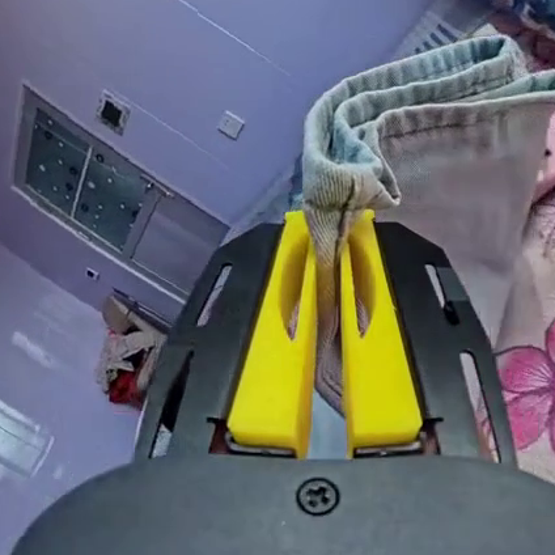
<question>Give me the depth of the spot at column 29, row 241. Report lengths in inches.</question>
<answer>roughly 103.9 in</answer>
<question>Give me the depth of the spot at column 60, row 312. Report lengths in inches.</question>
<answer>roughly 113.8 in</answer>
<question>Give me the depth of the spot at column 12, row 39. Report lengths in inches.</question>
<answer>roughly 56.5 in</answer>
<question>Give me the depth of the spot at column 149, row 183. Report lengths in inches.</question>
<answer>roughly 77.0 in</answer>
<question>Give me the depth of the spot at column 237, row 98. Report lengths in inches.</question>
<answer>roughly 58.2 in</answer>
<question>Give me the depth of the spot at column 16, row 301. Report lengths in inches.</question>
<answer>roughly 106.5 in</answer>
